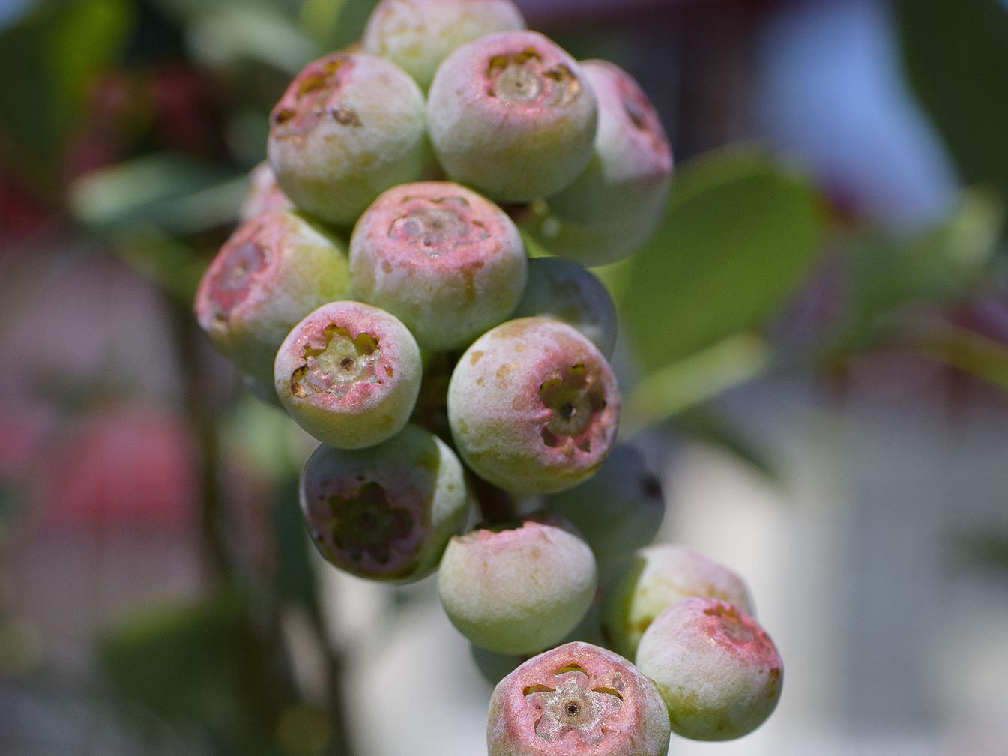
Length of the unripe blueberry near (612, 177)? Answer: About 14 mm, I think.
